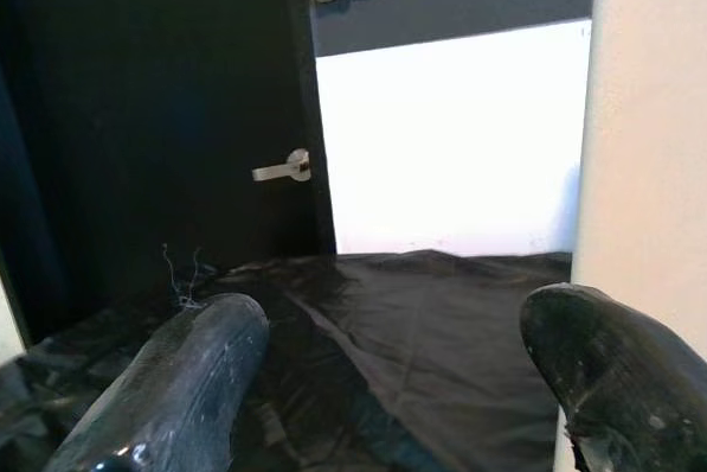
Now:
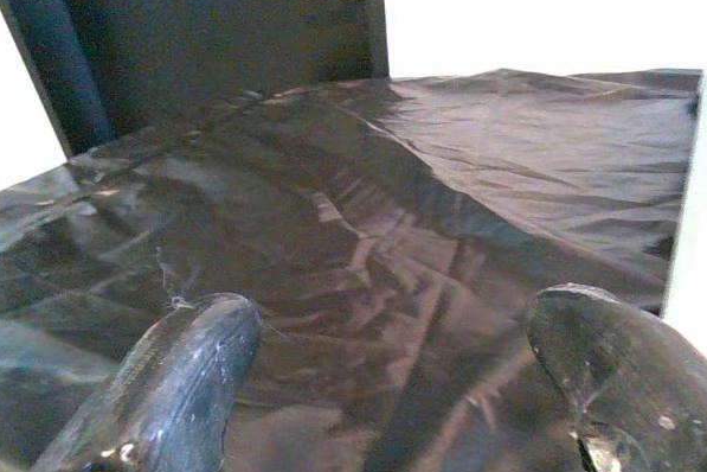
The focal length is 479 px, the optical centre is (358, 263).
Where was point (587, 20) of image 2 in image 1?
[502, 206]
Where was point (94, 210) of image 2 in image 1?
[44, 429]
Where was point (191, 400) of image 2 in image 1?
on the gripper
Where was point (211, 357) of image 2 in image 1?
on the gripper
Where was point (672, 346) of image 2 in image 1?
on the gripper
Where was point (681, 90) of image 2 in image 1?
hidden
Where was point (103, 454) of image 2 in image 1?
on the gripper
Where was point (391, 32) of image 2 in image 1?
[336, 211]
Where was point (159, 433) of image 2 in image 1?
on the gripper
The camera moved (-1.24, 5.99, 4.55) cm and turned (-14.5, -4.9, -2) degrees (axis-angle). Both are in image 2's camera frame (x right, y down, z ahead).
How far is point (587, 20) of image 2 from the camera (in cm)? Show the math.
Same point in image 1: (502, 206)
Lens distortion: small
Corrected for the turn = (502, 206) rotated by (14.5, 4.9, 2) degrees = (564, 79)
Disparity in y = 79 - 20 = 59 px
Pixels from centre = 79 - 263 = -184 px
Depth = (focal length · move down - pixels from centre · move ahead) / disparity = (479 · 5.99 - (-184) · 4.55) / 59 = (2869.21 - (-837.2)) / 59 = 3706.41 / 59 = 62.8 cm
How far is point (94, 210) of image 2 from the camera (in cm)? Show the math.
Same point in image 1: (44, 429)
Lens distortion: small
Corrected for the turn = (44, 429) rotated by (14.5, 4.9, 2) degrees = (110, 288)
Disparity in y = 288 - 210 = 78 px
Pixels from centre = 288 - 263 = 25 px
Depth = (focal length · move down - pixels from centre · move ahead) / disparity = (479 · 5.99 - 25 · 4.55) / 78 = (2869.21 - 113.75) / 78 = 2755.46 / 78 = 35.3 cm
